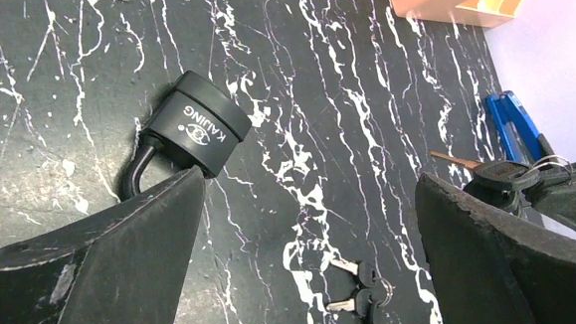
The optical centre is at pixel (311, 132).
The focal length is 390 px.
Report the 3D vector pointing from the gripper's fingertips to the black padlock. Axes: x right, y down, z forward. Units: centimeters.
(-6.8, -2.3, 9.0)
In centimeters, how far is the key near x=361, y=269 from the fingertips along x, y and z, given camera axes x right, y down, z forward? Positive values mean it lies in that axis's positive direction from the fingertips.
(4.5, 9.9, 18.5)
